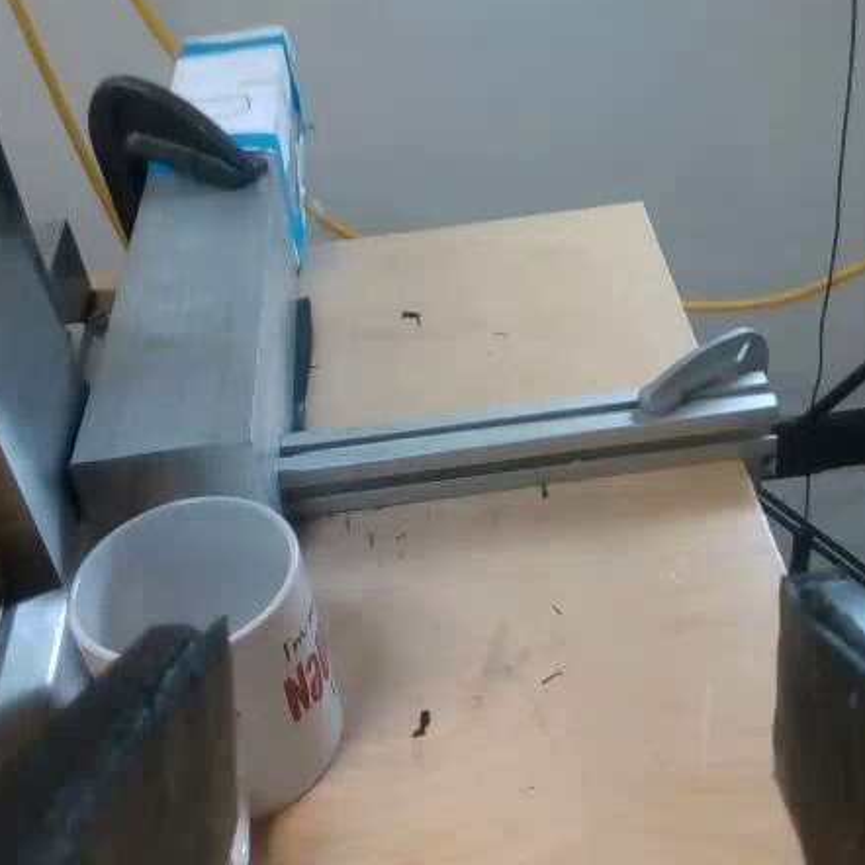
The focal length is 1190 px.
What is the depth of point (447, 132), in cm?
124.7
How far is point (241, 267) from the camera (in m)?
0.619
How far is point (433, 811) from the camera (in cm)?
44.4
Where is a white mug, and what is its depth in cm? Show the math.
Pixel: (196, 560)
Opposite edges: (116, 530), (340, 732)
Size in pixels = sqrt((340 - 116)^2 + (732 - 530)^2) = 302 px
Actual size: about 11.6 cm
Distance = focal length * actual size / size in pixels = 1190 * 11.6 / 302 = 45.7 cm
